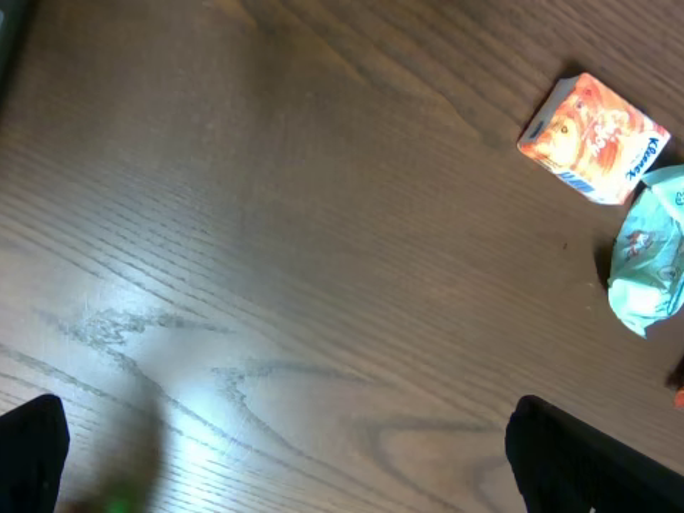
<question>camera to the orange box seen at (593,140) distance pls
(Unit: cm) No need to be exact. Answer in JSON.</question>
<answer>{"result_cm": 28}</answer>
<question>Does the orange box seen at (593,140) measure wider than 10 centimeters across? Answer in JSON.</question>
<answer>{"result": false}</answer>
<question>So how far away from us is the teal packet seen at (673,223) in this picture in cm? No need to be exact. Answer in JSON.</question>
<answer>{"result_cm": 30}</answer>
